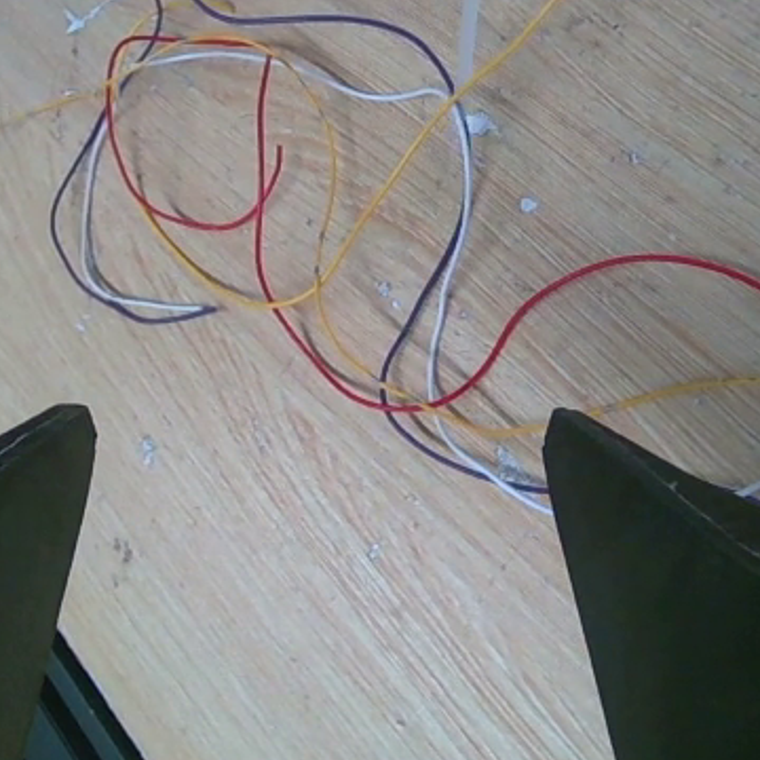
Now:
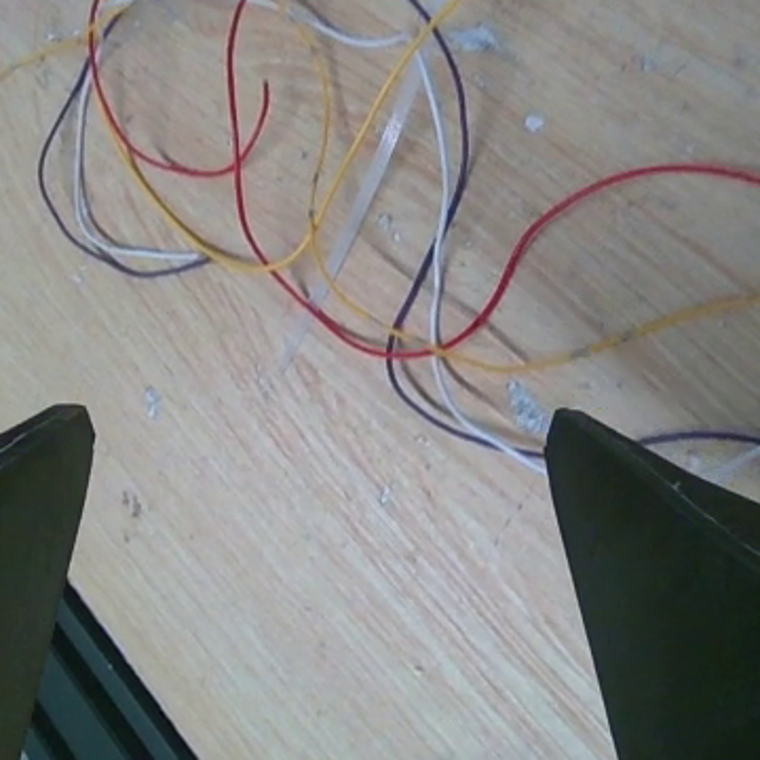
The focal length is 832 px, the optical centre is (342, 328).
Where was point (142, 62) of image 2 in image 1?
[156, 123]
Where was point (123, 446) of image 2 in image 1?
[117, 493]
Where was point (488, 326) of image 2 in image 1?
[479, 391]
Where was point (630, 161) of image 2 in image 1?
[616, 246]
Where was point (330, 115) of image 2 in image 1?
[336, 185]
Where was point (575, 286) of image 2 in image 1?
[562, 359]
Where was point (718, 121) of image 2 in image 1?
[699, 214]
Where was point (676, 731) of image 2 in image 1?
on the gripper
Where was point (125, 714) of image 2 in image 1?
out of view
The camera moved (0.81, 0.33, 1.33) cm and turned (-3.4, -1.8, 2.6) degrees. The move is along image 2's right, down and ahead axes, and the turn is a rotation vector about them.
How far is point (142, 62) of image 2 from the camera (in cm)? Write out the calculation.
Match in image 1: (156, 123)
Lens distortion: small
With the camera's turn undone = (156, 123) rotated by (3.4, 1.8, -2.6) degrees = (170, 80)
Disparity in x = 170 - 142 = 28 px
Pixels from centre = 170 - 342 = -172 px
Depth = (focal length · move right - pixels from centre · move ahead) / disparity = (832 · 0.81 - (-172) · 1.33) / 28 = (673.92 - (-228.76)) / 28 = 902.68 / 28 = 32.2 cm
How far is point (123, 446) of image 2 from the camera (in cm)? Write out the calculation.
Match in image 1: (117, 493)
Lens distortion: small
With the camera's turn undone = (117, 493) rotated by (3.4, 1.8, -2.6) degrees = (153, 450)
Disparity in x = 153 - 123 = 30 px
Pixels from centre = 153 - 342 = -189 px
Depth = (focal length · move right - pixels from centre · move ahead) / disparity = (832 · 0.81 - (-189) · 1.33) / 30 = (673.92 - (-251.37)) / 30 = 925.29 / 30 = 30.8 cm
